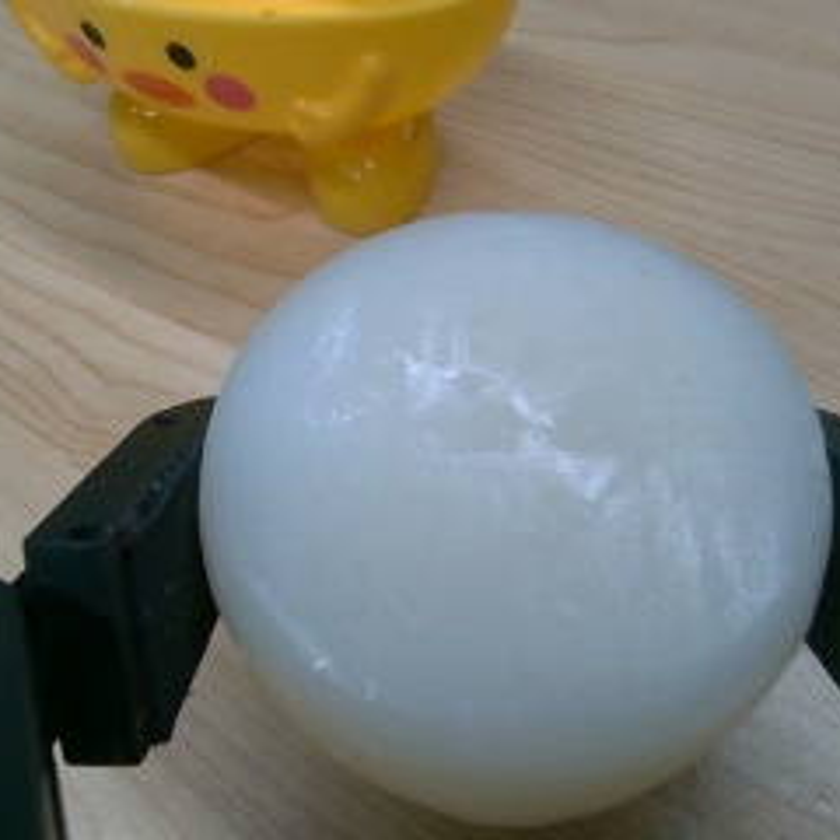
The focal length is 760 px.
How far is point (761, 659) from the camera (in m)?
0.07
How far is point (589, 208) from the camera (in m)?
0.18
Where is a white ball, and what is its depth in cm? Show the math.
Location: (516, 512)
Endpoints: (295, 288), (731, 724)
Span in the image = √((731 − 295)² + (724 − 288)²) = 617 px
Actual span ≈ 6.0 cm
Depth = focal length × actual span ÷ span in the image = 760 × 6.0 ÷ 617 = 7.4 cm
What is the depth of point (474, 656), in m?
0.06
